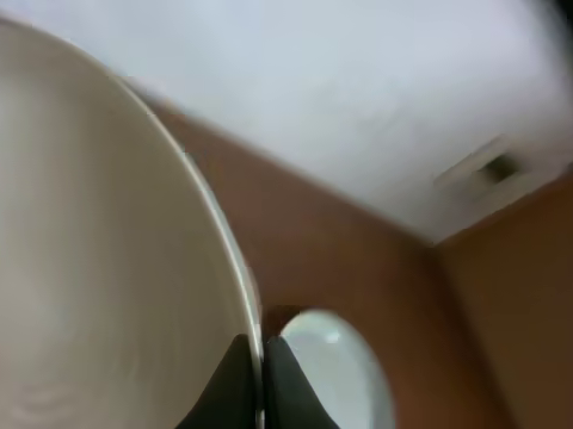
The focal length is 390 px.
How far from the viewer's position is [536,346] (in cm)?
73.8

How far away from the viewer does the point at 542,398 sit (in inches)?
27.81

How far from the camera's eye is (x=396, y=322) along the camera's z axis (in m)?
0.63

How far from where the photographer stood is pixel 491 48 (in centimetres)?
54.5

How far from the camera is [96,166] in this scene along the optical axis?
0.365 ft

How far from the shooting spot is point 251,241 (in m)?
0.50

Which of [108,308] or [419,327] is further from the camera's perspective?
[419,327]

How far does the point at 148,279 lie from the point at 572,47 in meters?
0.69

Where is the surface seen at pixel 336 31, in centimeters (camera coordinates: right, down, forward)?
(6.1, -22.9, 48.6)

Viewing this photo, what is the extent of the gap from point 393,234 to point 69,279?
2.502ft

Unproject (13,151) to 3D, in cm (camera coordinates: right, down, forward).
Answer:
(-8.8, -2.0, 11.8)

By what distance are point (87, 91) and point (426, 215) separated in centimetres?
82.0

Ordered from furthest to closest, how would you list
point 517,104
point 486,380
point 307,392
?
1. point 486,380
2. point 517,104
3. point 307,392

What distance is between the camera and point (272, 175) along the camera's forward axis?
625 mm

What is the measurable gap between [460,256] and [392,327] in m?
0.37

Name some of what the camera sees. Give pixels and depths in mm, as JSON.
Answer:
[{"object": "plate", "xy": [47, 238], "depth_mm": 120}]

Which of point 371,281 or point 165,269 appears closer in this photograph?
point 165,269

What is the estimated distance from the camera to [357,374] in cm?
48.2
